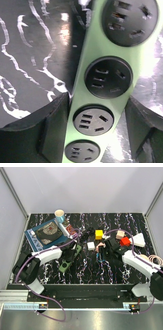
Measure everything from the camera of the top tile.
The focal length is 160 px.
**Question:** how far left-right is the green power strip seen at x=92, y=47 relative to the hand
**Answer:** left by 0.4 centimetres

